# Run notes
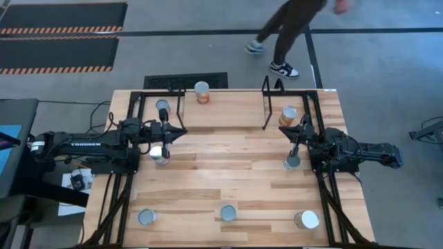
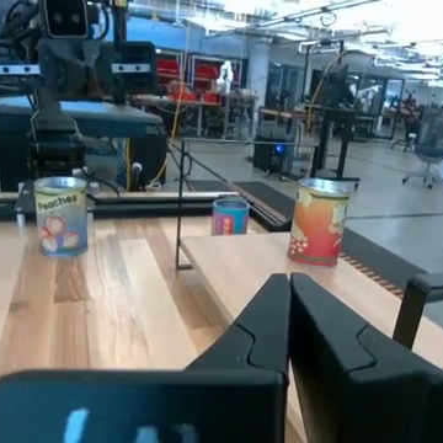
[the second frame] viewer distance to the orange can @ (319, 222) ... 47.9 cm.
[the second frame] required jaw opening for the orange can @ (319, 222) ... 6.3 cm.
